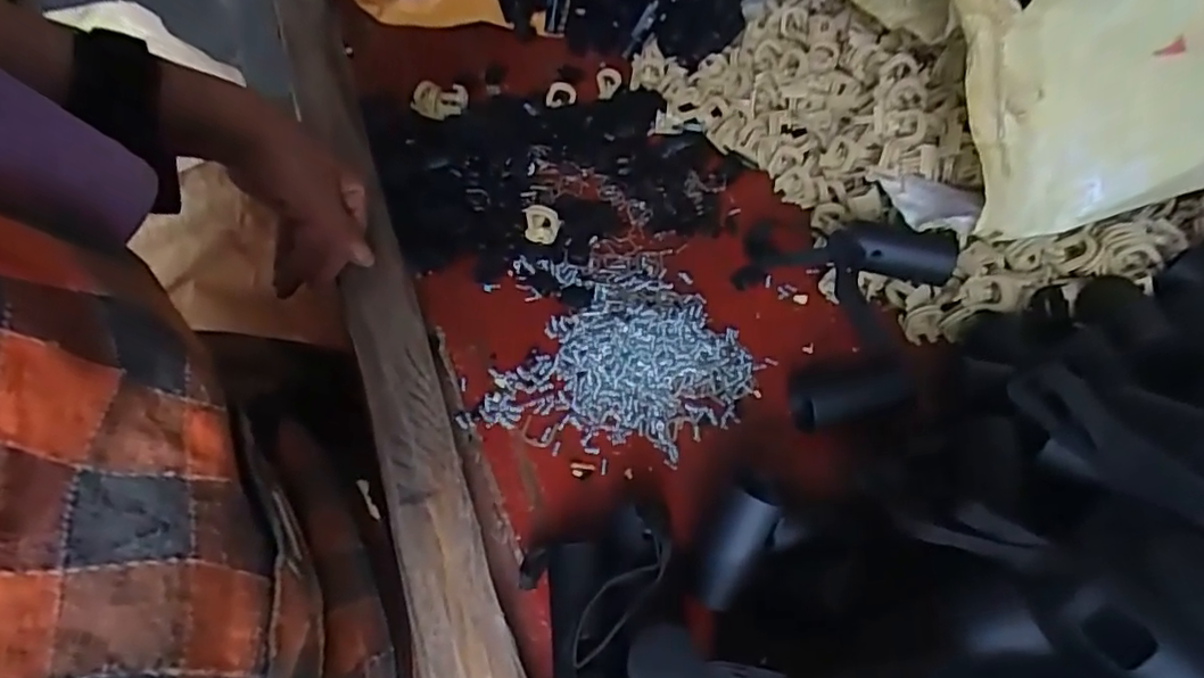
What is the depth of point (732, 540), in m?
0.305
